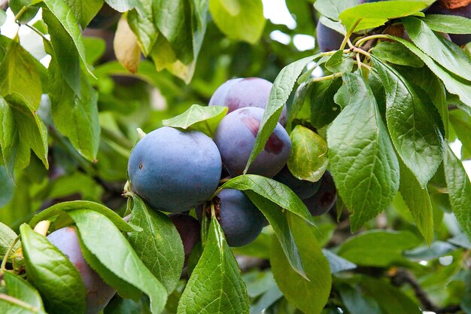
1. How wide should I open the fingers to get around the ripe blue plum at (174, 169)?
1.4 inches
2. Report the depth value at the green leaf at (362, 154).
15.2 inches
3. Tell me how wide the cluster of plums at (218, 159) is.
3.6 inches
